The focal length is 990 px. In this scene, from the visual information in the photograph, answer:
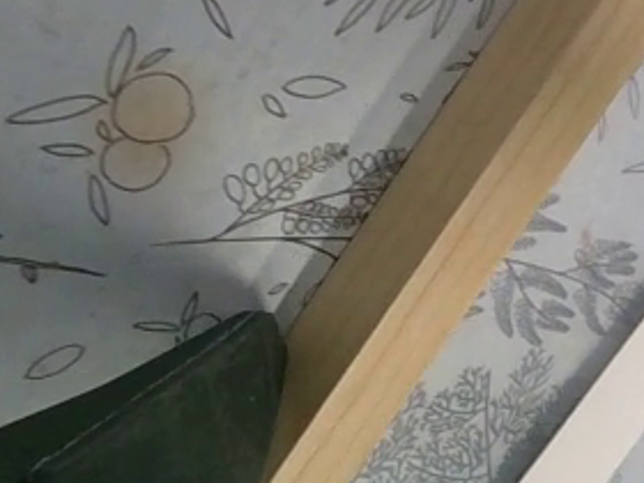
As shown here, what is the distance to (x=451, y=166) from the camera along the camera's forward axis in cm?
14.9

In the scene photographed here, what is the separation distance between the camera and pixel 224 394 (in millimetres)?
132

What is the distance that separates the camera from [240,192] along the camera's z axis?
0.144 meters

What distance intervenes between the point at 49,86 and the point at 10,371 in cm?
4.0

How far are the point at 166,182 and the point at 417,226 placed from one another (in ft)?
0.120

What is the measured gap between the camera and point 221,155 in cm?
14.0

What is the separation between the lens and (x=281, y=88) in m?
0.138

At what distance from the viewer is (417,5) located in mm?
141

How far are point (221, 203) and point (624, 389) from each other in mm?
117

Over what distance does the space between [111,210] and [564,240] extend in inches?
3.35

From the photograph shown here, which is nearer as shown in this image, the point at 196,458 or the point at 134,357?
the point at 196,458

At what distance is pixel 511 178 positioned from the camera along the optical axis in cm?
14.9

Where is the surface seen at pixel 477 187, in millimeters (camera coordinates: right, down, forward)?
(23, -8, 146)

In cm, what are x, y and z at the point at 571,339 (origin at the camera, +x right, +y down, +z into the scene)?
(5.1, 2.0, 20.0)

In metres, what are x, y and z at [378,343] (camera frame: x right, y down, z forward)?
(0.009, 0.015, 0.153)

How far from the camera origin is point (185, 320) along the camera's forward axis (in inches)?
5.95

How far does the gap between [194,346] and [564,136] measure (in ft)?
0.203

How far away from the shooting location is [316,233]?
0.505ft

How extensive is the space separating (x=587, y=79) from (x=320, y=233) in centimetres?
4.7

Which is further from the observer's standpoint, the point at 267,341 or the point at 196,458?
the point at 267,341

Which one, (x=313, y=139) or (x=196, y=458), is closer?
(x=196, y=458)
